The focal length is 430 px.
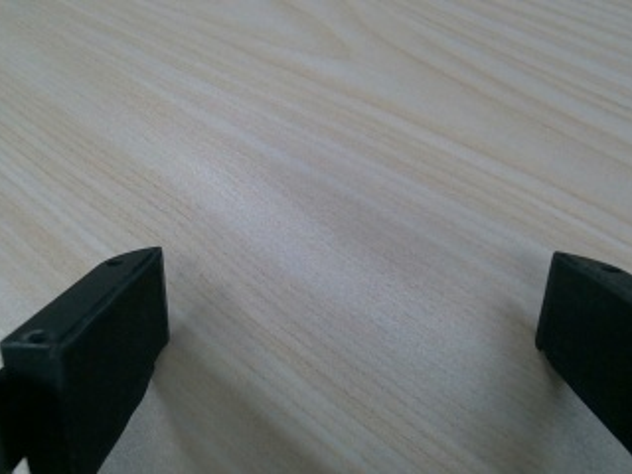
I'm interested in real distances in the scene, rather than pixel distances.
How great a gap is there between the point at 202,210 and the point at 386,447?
74 mm

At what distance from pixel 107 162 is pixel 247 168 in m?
0.041

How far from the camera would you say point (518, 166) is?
4.94 inches

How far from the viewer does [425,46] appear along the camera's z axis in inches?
5.90

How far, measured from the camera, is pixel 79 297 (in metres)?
0.067

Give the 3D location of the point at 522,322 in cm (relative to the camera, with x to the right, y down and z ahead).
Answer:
(4.9, 2.1, 10.3)

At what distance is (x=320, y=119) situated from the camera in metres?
0.133

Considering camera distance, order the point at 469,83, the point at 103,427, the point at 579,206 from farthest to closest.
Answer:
the point at 469,83 → the point at 579,206 → the point at 103,427

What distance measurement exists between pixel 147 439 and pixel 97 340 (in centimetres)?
3.8

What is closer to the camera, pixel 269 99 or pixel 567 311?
pixel 567 311

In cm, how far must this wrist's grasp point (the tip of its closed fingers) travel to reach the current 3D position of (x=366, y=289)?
1.0

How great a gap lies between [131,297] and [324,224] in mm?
56

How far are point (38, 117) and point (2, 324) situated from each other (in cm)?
6.7

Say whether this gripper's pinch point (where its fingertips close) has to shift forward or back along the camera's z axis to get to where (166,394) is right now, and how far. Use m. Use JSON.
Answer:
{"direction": "back", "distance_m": 0.018}

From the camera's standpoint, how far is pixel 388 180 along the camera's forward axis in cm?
12.2

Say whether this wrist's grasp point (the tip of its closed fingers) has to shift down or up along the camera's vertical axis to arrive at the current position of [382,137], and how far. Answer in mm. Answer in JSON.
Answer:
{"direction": "up", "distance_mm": 37}

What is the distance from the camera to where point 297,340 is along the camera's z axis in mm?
100

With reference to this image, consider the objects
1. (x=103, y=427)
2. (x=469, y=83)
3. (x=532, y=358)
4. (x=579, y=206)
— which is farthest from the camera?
(x=469, y=83)

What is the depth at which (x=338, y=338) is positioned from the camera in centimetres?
10.1

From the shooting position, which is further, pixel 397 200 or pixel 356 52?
pixel 356 52

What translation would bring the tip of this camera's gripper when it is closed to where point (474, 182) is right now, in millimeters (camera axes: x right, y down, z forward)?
(38, -22, 10)

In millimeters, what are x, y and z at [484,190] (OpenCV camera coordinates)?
(47, -13, 121)

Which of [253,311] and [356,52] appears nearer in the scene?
[253,311]

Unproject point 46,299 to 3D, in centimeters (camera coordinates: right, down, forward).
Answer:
(-6.6, 1.5, 10.4)

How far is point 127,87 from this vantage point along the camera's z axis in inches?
5.45

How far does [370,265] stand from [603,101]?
98 mm

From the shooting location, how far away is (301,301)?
0.105 m
